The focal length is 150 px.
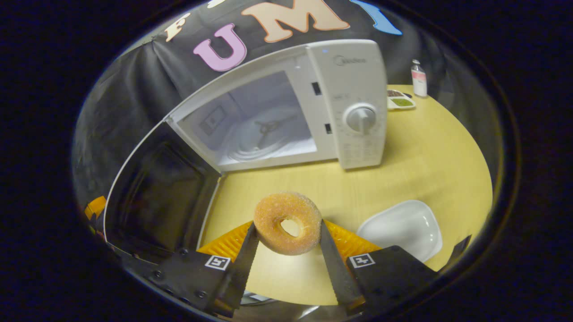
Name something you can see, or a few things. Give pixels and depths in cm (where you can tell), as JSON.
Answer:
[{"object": "donut", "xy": [288, 222]}, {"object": "desk", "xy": [429, 152]}, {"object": "microwave", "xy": [287, 111], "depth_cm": 42.0}]

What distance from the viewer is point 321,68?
118 mm

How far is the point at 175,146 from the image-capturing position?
0.826 ft

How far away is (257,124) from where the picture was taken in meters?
0.436

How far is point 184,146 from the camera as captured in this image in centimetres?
27.3

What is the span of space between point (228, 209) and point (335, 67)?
0.370 m

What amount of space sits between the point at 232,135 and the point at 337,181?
35.0cm

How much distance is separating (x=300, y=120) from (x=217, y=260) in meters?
0.380

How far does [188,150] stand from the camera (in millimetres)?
284

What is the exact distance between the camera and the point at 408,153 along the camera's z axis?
229 millimetres

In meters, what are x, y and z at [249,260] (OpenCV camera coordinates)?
(-0.030, 0.088, 0.090)

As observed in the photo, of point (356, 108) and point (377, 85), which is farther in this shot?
point (356, 108)

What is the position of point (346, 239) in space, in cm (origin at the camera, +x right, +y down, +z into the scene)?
(4.9, 7.0, 9.5)

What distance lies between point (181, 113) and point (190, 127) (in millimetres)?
72

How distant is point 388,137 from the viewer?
11.01 inches

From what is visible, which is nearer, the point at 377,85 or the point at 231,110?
the point at 377,85

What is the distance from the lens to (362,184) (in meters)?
0.239
